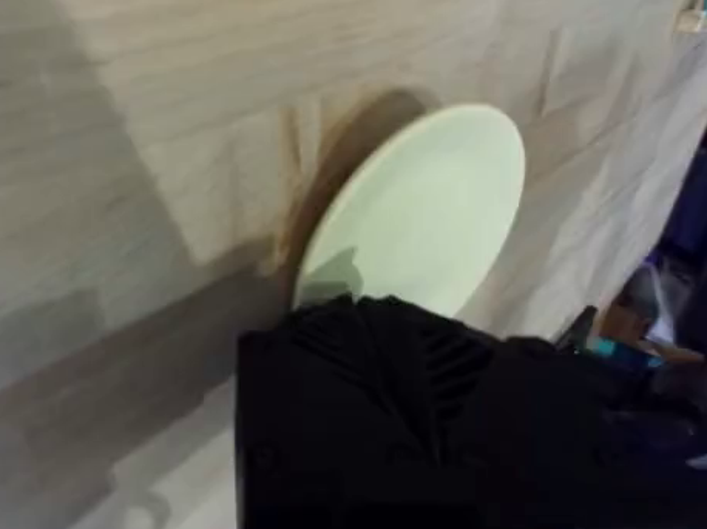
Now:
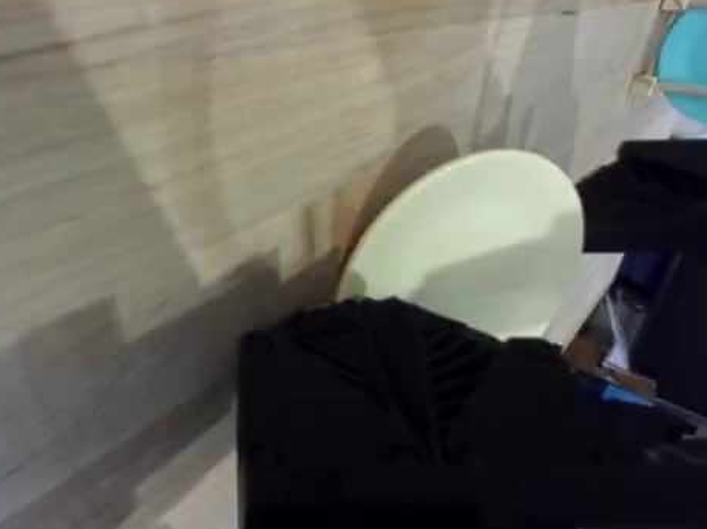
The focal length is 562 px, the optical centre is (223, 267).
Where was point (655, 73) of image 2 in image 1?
[704, 7]
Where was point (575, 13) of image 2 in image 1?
out of view
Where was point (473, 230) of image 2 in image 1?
[477, 140]
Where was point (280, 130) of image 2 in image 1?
[254, 18]
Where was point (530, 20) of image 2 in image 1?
out of view
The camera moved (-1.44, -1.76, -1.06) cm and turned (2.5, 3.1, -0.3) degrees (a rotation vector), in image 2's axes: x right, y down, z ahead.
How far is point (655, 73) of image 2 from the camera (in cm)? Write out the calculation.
Match in image 1: (704, 7)
Lens distortion: small
Without the rotation = (704, 7) rotated by (-2.5, -3.1, 0.3) degrees = (647, 49)
Shift in y = 49 - 73 = -24 px
Pixels from centre = 49 - 267 = -218 px
Depth = (focal length * move down - pixels from centre * move ahead) / shift = (562 * (-1.76) - (-218) * (-1.06)) / (-24) = (-989.12 - 231.08) / (-24) = -1220.2 / (-24) = 50.8 cm
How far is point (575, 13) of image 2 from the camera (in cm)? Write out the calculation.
Match in image 1: out of view, so can't triangulate
Depth by eye ≈ 30.0 cm
